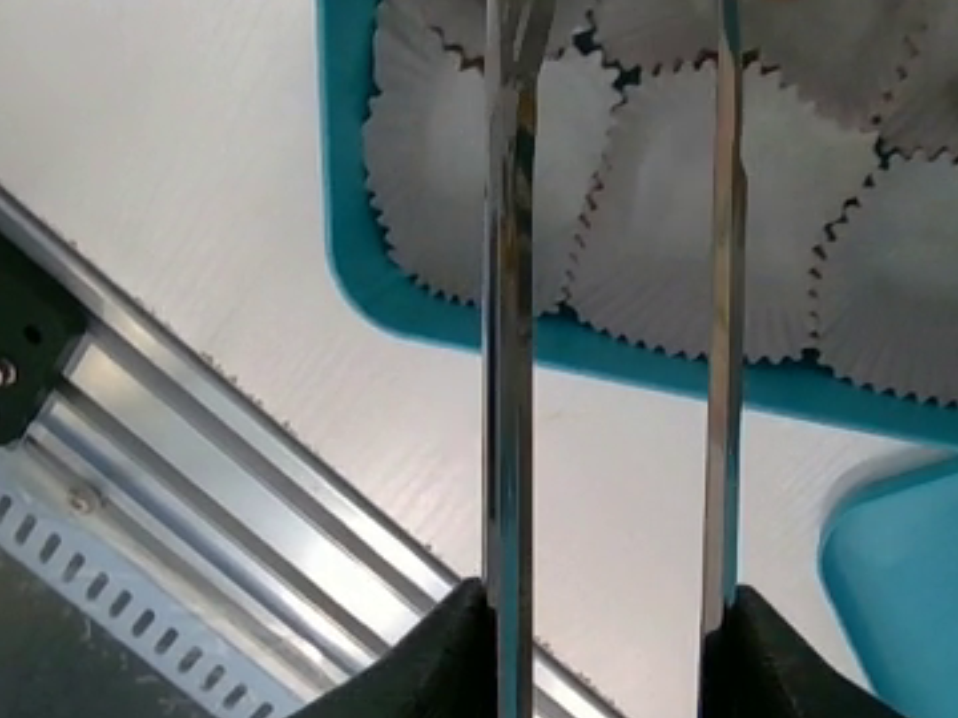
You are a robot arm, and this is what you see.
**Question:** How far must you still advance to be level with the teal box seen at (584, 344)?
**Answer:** Approximately 10.7 cm

